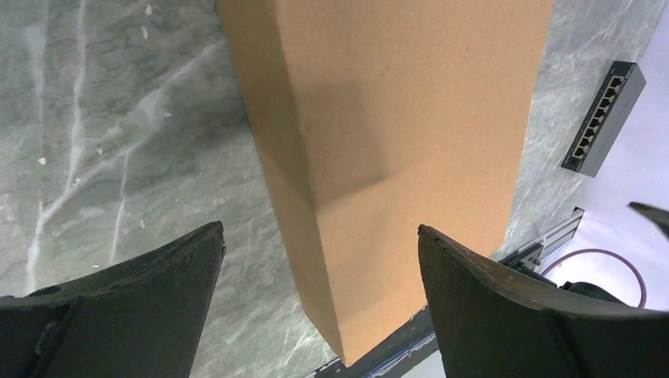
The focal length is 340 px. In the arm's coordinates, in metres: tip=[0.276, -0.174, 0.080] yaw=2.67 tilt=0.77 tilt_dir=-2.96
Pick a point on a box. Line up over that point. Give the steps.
Box: pixel (386, 83)
Spot straight below the gripper: (250, 178)
Gap right in the picture ≈ 0.041 m
Gap up in the picture ≈ 0.059 m
Picture right, in the arm's axes = (cos(yaw), sin(yaw)) = (cos(2.67), sin(2.67)) = (-0.891, 0.454)
Picture up, in the arm's axes = (-sin(yaw), cos(yaw)) = (-0.454, -0.891)
Move = gap right * picture right + gap up * picture up = 0.041 * (-0.891, 0.454) + 0.059 * (-0.454, -0.891) = (-0.063, -0.034) m
Goal = tip + move = (0.276, -0.174) + (-0.063, -0.034) = (0.213, -0.208) m
Distance to move = sqrt((-0.063)^2 + (-0.034)^2) = 0.072 m
Lined up before the move (within 0.02 m)? 0.072 >= 0.02, so no
